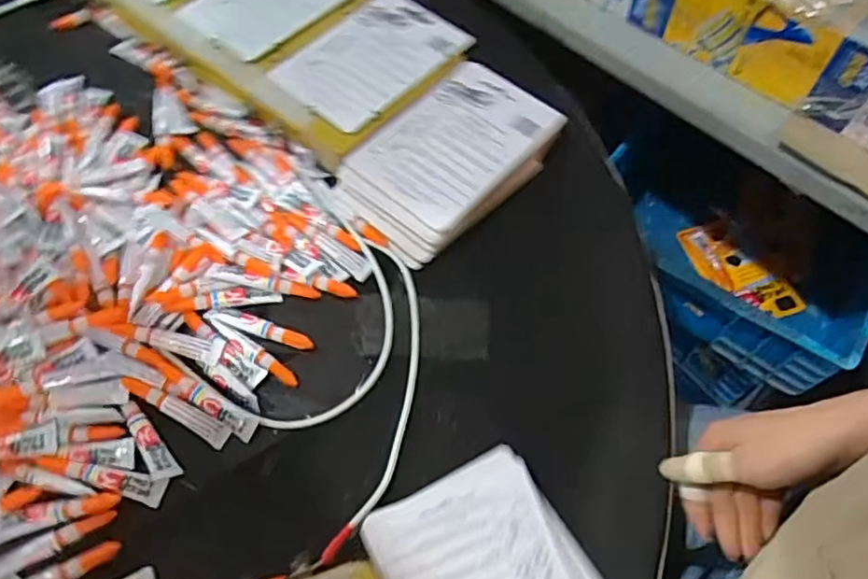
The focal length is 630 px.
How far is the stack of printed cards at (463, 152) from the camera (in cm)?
55.9
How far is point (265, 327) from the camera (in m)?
0.481
